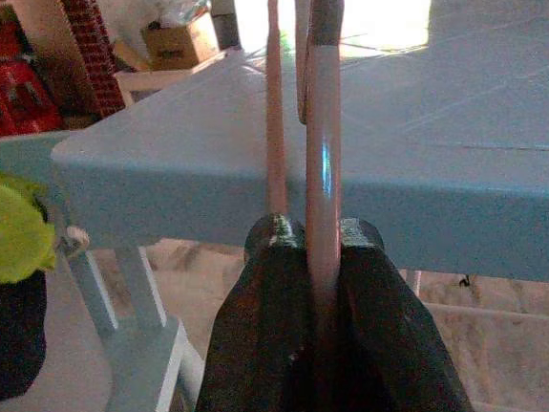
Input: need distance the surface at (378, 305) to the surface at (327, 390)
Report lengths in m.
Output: 0.018 m.
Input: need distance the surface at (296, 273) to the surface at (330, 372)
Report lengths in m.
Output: 0.018 m.
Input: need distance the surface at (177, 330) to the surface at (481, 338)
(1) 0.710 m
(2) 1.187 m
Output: 1
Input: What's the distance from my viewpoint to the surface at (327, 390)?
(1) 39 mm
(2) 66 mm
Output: 2
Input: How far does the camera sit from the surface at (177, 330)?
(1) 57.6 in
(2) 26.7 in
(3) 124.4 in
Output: 2
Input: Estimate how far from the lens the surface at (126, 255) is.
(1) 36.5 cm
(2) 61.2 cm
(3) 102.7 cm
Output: 2
